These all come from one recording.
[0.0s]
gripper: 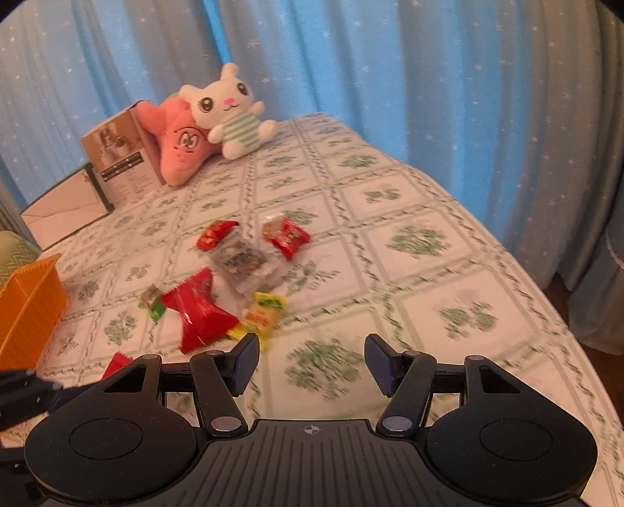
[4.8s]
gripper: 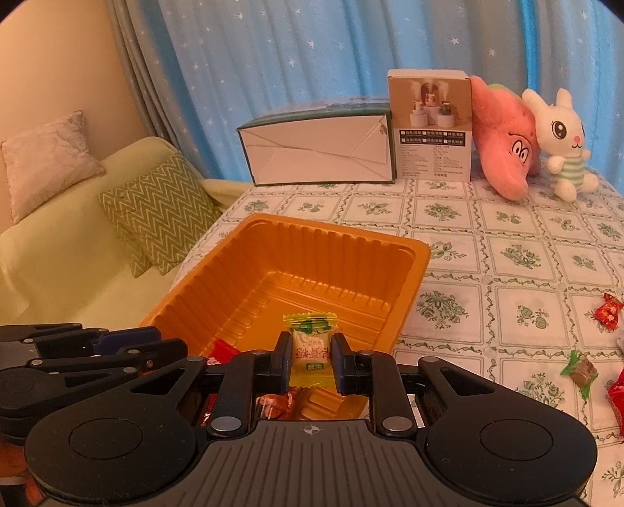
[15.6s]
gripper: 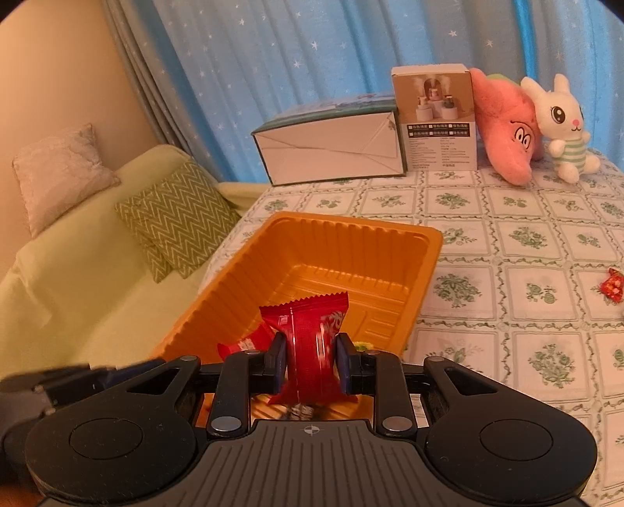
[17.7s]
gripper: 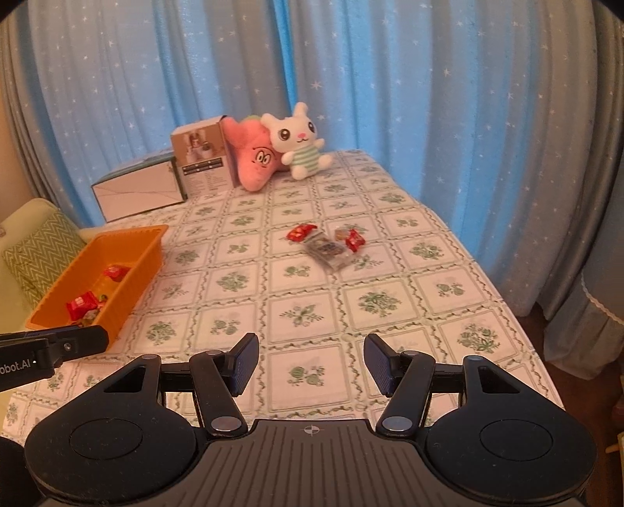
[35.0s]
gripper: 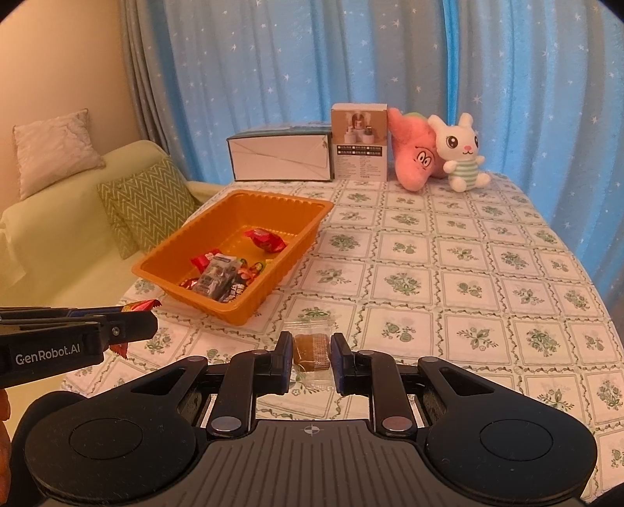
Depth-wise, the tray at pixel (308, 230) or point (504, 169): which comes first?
tray at pixel (308, 230)

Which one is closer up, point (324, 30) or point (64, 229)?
point (324, 30)

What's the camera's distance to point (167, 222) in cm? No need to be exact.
118

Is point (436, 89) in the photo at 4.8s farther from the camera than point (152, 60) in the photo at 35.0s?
no

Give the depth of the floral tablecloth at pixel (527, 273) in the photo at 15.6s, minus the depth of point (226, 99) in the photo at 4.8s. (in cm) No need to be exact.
-69

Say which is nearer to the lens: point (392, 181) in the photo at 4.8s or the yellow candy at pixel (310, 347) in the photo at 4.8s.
yellow candy at pixel (310, 347) in the photo at 4.8s

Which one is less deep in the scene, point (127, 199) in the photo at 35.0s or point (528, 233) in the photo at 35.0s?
point (528, 233) in the photo at 35.0s

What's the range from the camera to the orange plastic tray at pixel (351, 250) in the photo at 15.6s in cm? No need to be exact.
33

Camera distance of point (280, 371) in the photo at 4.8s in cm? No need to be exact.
9

